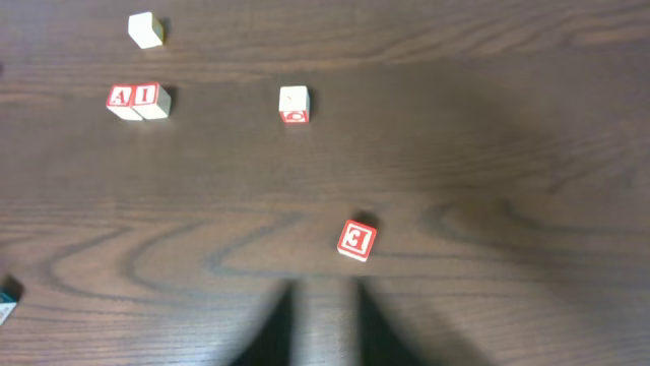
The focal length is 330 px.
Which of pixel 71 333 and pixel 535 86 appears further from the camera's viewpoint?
pixel 535 86

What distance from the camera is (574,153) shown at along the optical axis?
1.146ft

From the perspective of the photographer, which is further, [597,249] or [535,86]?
[535,86]

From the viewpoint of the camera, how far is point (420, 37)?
0.41m

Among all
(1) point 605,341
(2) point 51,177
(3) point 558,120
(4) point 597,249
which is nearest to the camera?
(1) point 605,341

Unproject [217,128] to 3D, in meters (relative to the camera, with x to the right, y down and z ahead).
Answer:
(-0.125, -0.064, 0.396)

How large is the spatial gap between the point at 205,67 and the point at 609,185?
481mm

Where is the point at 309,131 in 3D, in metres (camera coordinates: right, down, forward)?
(-0.015, -0.058, 0.385)

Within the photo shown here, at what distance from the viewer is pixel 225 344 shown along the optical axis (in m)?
0.32

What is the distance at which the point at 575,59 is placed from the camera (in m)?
0.39

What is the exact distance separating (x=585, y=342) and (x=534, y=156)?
0.18m

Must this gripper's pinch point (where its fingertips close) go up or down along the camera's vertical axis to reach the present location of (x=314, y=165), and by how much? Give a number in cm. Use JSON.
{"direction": "up", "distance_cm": 5.3}

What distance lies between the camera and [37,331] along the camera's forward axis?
340 millimetres

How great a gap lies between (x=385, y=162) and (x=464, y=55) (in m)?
0.17

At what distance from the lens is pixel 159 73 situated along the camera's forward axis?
0.43 metres

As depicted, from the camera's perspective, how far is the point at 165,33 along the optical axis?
0.45m

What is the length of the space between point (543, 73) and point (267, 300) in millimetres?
402

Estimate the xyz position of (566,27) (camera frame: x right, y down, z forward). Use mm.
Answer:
(299, -188, 400)

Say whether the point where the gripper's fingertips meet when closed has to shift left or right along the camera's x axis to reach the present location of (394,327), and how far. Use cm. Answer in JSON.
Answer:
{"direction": "right", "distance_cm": 6.9}

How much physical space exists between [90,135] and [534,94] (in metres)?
0.54

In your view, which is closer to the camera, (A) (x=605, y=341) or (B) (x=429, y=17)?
(A) (x=605, y=341)

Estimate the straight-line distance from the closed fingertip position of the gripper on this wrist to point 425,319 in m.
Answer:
0.26

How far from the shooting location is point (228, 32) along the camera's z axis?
44.3 centimetres

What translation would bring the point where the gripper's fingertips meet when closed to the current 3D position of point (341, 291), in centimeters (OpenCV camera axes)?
(2.0, 7.4, 23.1)

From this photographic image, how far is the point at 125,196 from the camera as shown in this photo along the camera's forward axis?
1.244 feet

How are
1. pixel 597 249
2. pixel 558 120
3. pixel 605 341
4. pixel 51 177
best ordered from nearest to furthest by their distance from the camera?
1. pixel 605 341
2. pixel 597 249
3. pixel 558 120
4. pixel 51 177

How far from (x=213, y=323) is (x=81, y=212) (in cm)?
20.6
